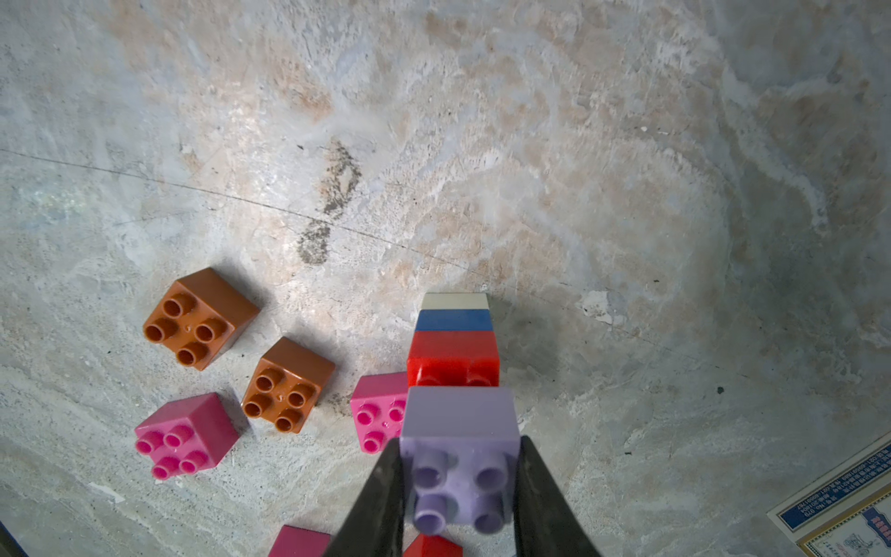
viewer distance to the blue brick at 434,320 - 13.4 centimetres
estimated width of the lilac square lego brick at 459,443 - 3.0 centimetres
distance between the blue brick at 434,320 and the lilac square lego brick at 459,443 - 5.9 centimetres
